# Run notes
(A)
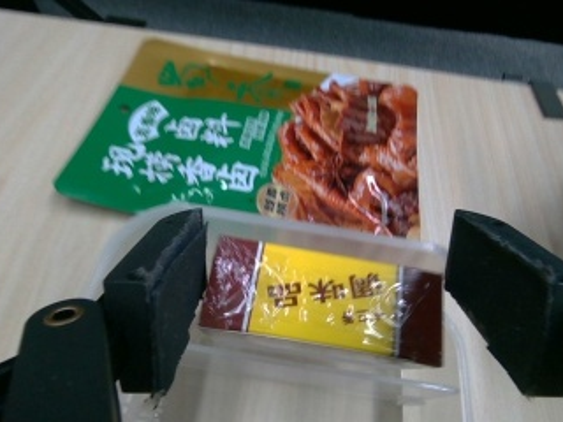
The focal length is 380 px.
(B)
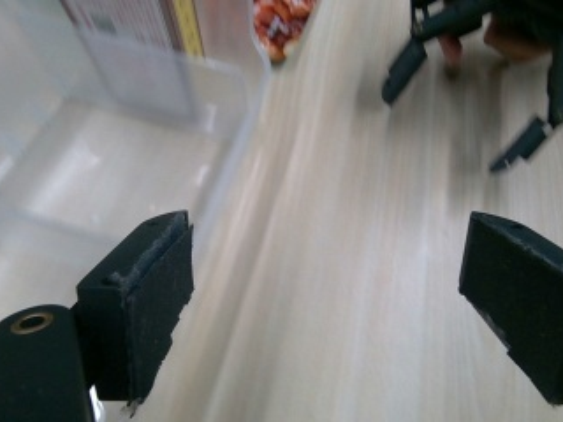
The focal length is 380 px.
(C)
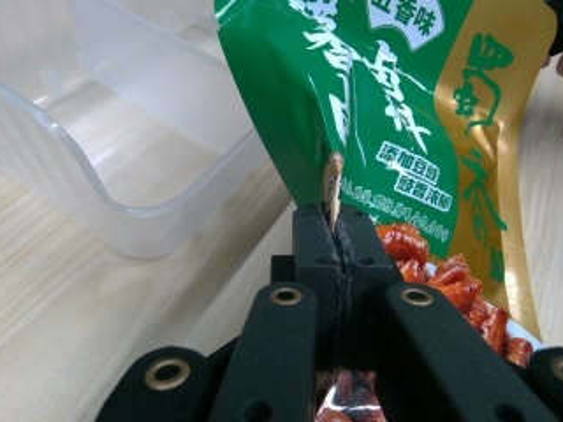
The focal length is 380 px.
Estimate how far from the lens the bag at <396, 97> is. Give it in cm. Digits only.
12.2

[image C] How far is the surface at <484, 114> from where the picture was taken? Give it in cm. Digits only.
14.2

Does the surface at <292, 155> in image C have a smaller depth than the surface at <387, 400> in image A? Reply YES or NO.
YES

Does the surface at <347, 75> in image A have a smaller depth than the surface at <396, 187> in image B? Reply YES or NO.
NO

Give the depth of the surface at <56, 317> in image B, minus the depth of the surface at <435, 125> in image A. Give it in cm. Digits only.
-23.9

